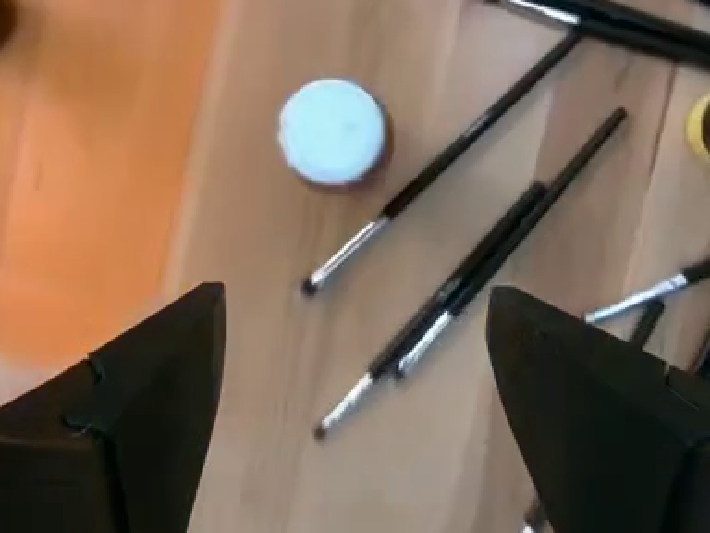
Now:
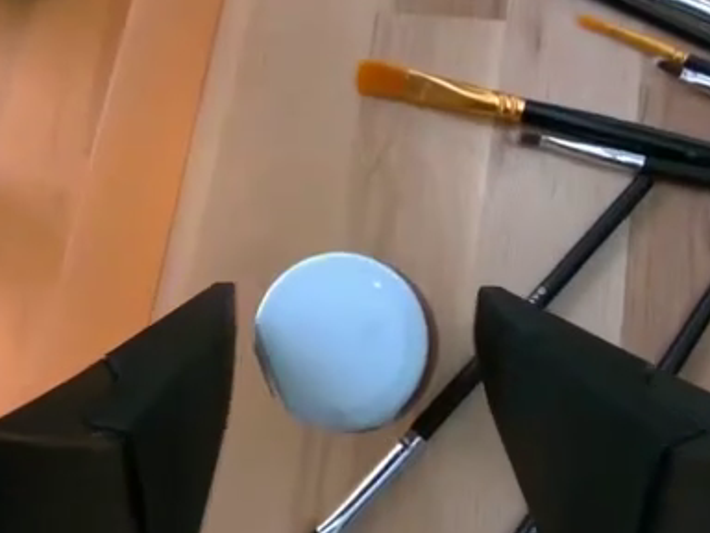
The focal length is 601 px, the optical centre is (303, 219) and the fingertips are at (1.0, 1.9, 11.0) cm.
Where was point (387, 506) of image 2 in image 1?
[358, 266]
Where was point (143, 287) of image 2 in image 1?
[186, 107]
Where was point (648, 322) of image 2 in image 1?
[560, 143]
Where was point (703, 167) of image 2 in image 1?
[621, 28]
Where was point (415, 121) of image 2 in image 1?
out of view
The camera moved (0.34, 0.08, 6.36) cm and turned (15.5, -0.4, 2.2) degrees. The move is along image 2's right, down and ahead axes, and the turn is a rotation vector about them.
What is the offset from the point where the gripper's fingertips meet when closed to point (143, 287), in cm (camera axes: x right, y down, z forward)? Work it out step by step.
Match in image 1: (186, 107)
Lens distortion: small
With the camera's turn undone = (186, 107) rotated by (-15.5, 0.4, -2.2) degrees = (191, 275)
Shift in x = 191 - 143 = 48 px
Pixels from centre = 191 - 303 = -112 px
Depth = (focal length * move right - pixels from centre * move ahead) / shift = (601 * 0.34 - (-112) * 6.36) / 48 = (204.34 - (-712.32)) / 48 = 916.66 / 48 = 19.1 cm
Right of the camera = (x - centre x) * depth / focal length = (143 - 303) * 19.1 / 601 = -5.1 cm
Down from the camera = (y - centre y) * depth / focal length = (287 - 219) * 19.1 / 601 = 2.2 cm
Offset = (right, down, depth) - fingertips = (-5.1, 2.2, 19.1) - (1.0, 1.9, 11.0) = (-6.1, 0.3, 8.1) cm
If I closed now, would that point be between the fingertips? no
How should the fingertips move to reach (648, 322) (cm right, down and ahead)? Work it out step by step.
Match in image 1: (560, 143)
Lens distortion: small
With the camera's turn undone = (560, 143) rotated by (-15.5, 0.4, -2.2) degrees = (565, 297)
Shift in x = 565 - 648 = -83 px
Pixels from centre = 565 - 303 = 262 px
Depth = (focal length * move right - pixels from centre * move ahead) / shift = (601 * 0.34 - 262 * 6.36) / (-83) = (204.34 - 1666.32) / (-83) = -1461.98 / (-83) = 17.6 cm
Right of the camera ≈ 10.2 cm
Down from the camera ≈ 3.1 cm
Offset = (right, down, depth) - fingertips = (10.2, 3.1, 17.6) - (1.0, 1.9, 11.0) = (9.2, 1.2, 6.6) cm
If I closed now, would that point be between the fingertips? no
